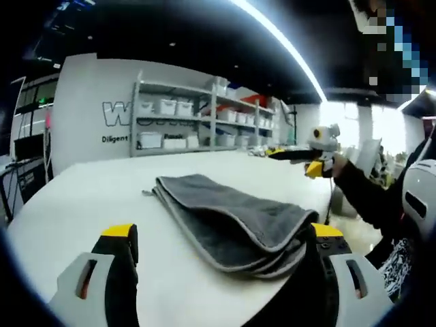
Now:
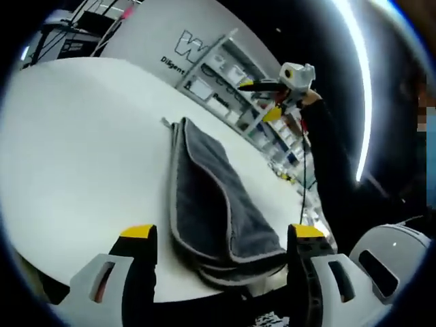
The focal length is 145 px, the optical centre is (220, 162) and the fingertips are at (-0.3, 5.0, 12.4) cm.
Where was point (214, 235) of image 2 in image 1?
[246, 245]
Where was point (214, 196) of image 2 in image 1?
[223, 220]
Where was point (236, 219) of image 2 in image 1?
[251, 222]
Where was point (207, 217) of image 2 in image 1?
[232, 238]
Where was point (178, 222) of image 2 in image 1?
[215, 257]
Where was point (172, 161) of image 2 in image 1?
[175, 220]
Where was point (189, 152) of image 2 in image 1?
[181, 202]
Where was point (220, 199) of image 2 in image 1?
[228, 219]
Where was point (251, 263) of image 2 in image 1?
[291, 240]
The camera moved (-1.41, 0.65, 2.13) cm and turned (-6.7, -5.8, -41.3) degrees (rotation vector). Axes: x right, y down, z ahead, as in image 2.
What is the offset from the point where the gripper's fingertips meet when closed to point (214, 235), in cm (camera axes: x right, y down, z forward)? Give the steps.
In image 1: (246, 245)
Lens distortion: too large to triangulate
Depth by eye ~ 13.9 cm
Right of the camera ~ -0.6 cm
Down from the camera ~ 7.6 cm
Offset = (right, down, depth) - fingertips = (-0.6, 7.6, 13.9) - (-0.3, 5.0, 12.4) = (-0.3, 2.6, 1.5) cm
Between the fingers? no
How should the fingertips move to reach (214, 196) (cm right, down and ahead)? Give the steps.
In image 1: (223, 220)
Lens distortion: small
Corrected for the turn = (223, 220) rotated by (6.7, 5.8, 41.3) degrees = (204, 195)
Disparity in x = 204 - 214 = -10 px
Pixels from centre = 204 - 220 = -16 px
Depth = (focal length * move right - pixels from centre * move ahead) / disparity = (145 * (-1.41) - (-16) * 2.13) / (-10) = (-204.45 - (-34.08)) / (-10) = -170.37 / (-10) = 17.0 cm
Right of the camera = (x - centre x) * depth / focal length = (214 - 220) * 17.0 / 145 = -0.7 cm
Down from the camera = (y - centre y) * depth / focal length = (196 - 162) * 17.0 / 145 = 4.0 cm
Offset = (right, down, depth) - fingertips = (-0.7, 4.0, 17.0) - (-0.3, 5.0, 12.4) = (-0.4, -1.0, 4.6) cm
Between the fingers? no
